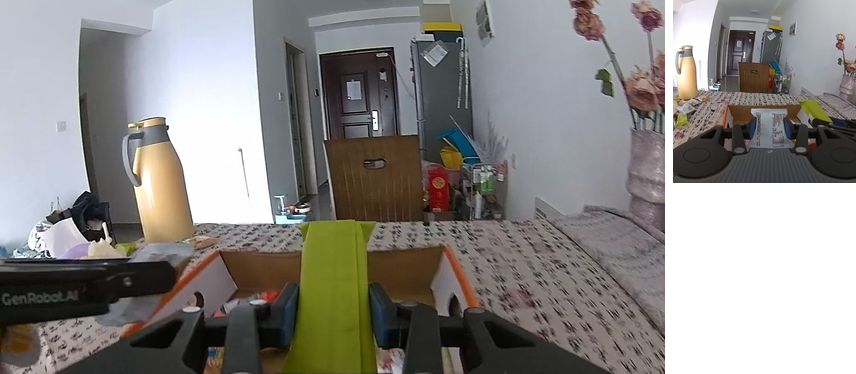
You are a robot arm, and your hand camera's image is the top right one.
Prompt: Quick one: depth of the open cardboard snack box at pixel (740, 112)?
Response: approximately 15.8 inches

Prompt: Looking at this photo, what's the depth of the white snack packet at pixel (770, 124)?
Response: approximately 4.9 inches

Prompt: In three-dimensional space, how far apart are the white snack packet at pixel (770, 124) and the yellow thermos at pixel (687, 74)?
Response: approximately 23.0 inches

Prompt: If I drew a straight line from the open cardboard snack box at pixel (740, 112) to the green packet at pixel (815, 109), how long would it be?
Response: approximately 11.3 inches

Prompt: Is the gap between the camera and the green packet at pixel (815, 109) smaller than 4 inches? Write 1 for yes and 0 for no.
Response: 0

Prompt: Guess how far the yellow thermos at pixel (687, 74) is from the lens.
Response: approximately 18.6 inches

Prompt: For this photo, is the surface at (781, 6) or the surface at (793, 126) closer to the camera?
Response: the surface at (793, 126)

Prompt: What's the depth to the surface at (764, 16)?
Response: approximately 137.6 inches

